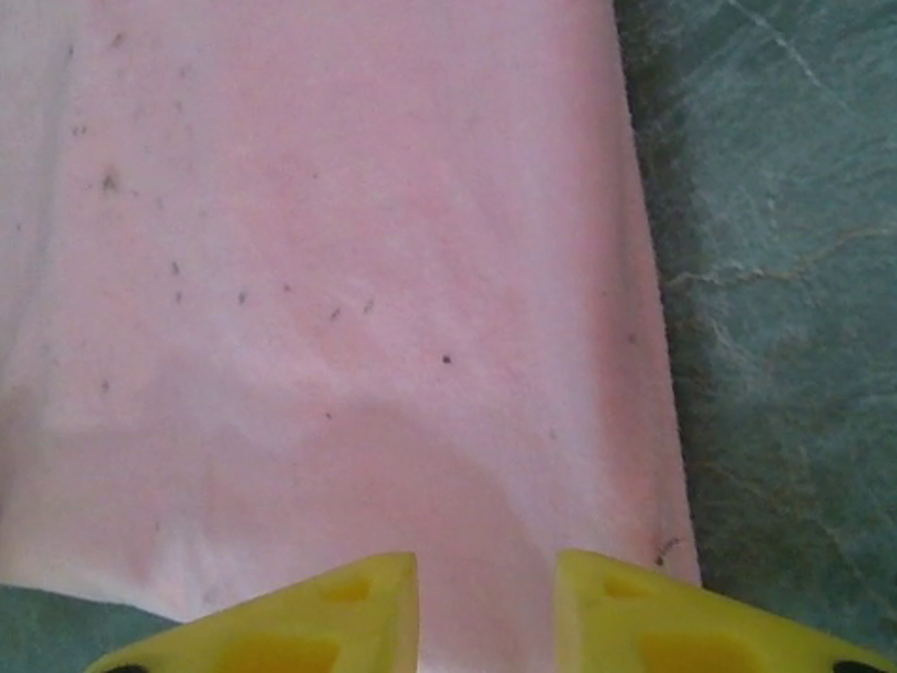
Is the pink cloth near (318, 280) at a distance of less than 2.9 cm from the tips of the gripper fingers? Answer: No.
